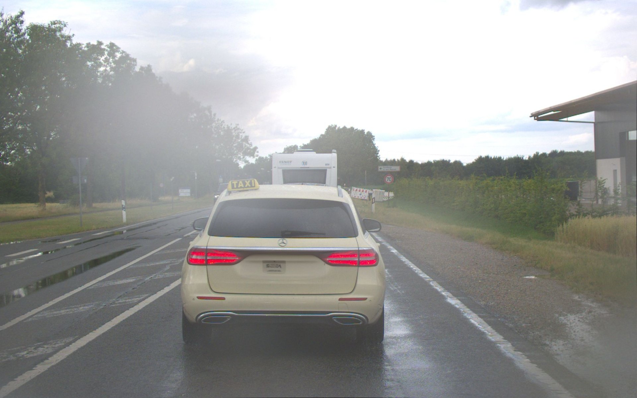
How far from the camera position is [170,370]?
914 cm

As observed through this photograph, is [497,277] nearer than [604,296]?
No

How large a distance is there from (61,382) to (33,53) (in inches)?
2163

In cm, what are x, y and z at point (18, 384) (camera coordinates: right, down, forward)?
(-220, 139, 839)

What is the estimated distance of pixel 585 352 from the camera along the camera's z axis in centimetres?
1043

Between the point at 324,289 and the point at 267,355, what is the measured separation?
729 millimetres

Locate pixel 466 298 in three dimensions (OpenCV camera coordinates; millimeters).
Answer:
(1969, 1336, 14847)

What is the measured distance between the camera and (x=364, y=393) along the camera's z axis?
8.35 m

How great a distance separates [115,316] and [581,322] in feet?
16.9

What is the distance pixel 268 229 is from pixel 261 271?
35 centimetres

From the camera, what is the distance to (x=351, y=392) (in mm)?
8826

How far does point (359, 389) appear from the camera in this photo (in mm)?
8770

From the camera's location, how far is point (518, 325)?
12.5 meters

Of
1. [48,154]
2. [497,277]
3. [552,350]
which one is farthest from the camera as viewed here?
[48,154]

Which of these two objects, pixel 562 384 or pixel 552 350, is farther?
pixel 552 350

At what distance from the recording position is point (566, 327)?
40.1 ft

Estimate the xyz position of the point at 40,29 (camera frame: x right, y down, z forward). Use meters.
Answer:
(-17.92, -10.68, 73.99)

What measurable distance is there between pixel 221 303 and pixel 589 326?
5007 millimetres

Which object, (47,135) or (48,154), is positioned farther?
(48,154)

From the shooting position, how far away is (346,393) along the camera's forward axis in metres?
8.15

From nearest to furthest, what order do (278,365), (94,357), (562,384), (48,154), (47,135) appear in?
(562,384) < (278,365) < (94,357) < (47,135) < (48,154)

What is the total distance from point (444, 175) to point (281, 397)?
6273 cm

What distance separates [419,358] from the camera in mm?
9616
